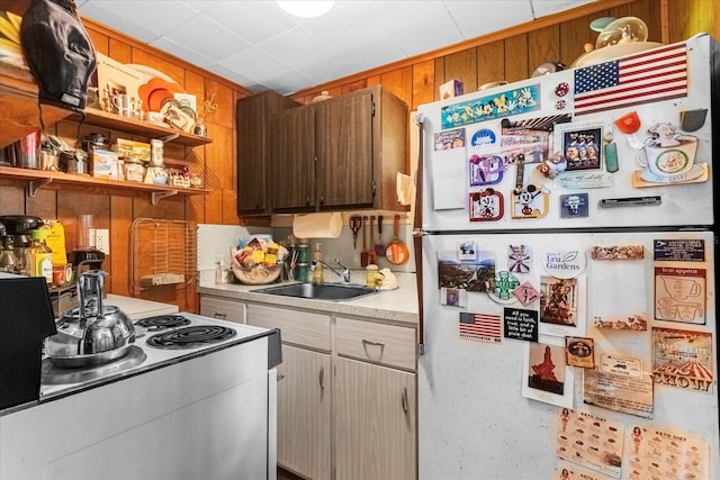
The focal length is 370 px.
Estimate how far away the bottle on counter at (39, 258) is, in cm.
154.8
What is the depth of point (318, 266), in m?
2.482
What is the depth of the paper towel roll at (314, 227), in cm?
251.4
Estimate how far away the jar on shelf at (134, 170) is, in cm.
198.5
